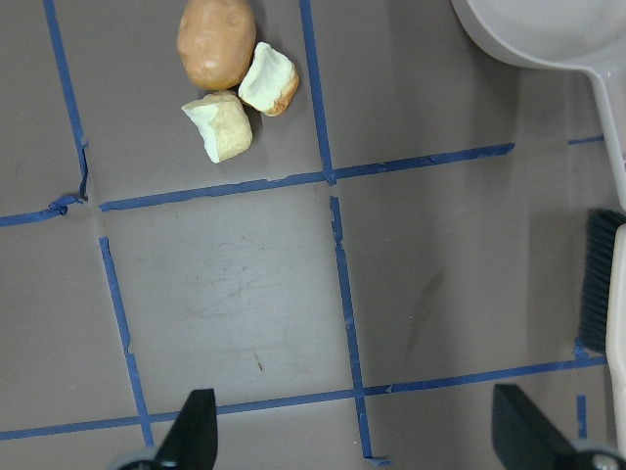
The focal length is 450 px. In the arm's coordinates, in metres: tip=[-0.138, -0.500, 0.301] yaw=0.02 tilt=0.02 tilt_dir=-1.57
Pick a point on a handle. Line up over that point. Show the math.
Handle: at (609, 80)
Spot straight below the gripper: (330, 251)
Error right in the image: about 0.235 m
Error up in the image: about 0.150 m
Image right, in the arm's axes = (cos(yaw), sin(yaw)) = (cos(0.02), sin(0.02)) = (1.000, 0.020)
Image up, in the arm's axes = (-sin(yaw), cos(yaw)) = (-0.020, 1.000)
Move = error right * image right + error up * image up = 0.235 * (1.000, 0.020) + 0.150 * (-0.020, 1.000) = (0.232, 0.155) m
Target = tip + move = (-0.138, -0.500) + (0.232, 0.155) = (0.094, -0.345) m
Distance to move = sqrt(0.232^2 + 0.155^2) = 0.279 m
Lined up before moving (within 0.02 m)? 0.279 >= 0.02, so no
